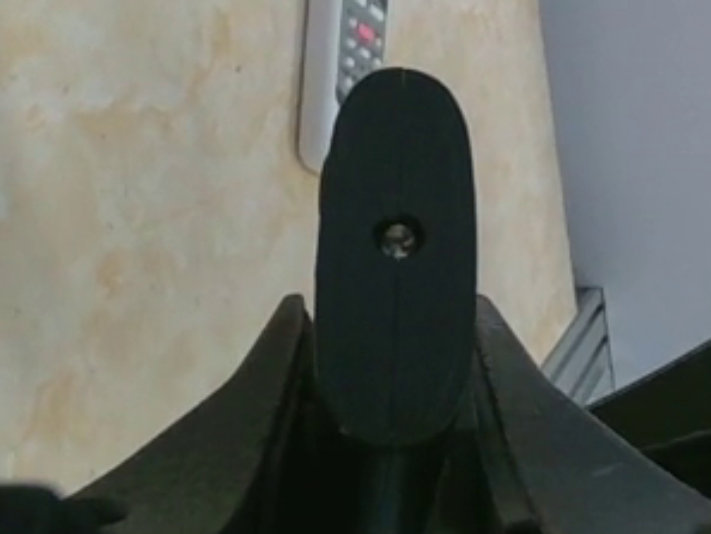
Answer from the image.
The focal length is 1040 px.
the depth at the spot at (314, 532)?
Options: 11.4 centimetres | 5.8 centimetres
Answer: 11.4 centimetres
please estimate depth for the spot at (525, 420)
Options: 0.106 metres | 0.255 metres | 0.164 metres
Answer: 0.106 metres
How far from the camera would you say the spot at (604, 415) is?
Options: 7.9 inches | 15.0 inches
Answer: 7.9 inches
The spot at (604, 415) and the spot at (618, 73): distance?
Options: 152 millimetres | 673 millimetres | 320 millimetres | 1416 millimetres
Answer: 673 millimetres
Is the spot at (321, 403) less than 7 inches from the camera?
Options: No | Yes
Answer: Yes
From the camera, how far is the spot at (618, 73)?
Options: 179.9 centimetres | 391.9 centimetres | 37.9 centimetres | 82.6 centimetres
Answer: 82.6 centimetres
